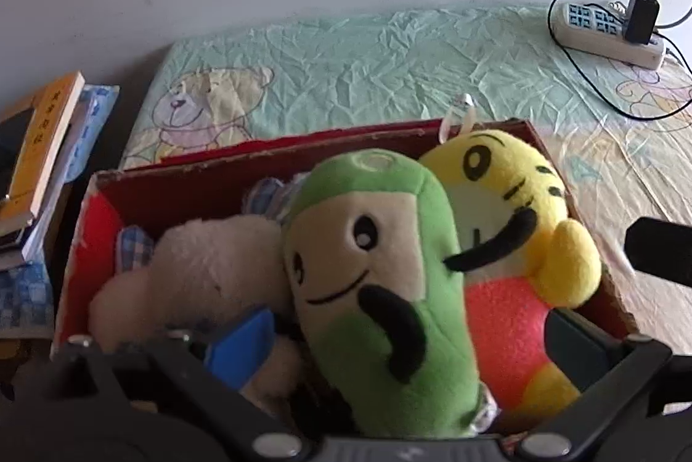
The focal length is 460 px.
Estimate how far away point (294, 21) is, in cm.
62.7
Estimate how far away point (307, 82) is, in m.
0.526
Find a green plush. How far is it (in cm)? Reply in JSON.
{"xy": [370, 236], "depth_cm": 17.0}
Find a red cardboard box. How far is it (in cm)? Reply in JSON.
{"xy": [161, 197], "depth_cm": 26.6}
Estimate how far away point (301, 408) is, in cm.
17.4
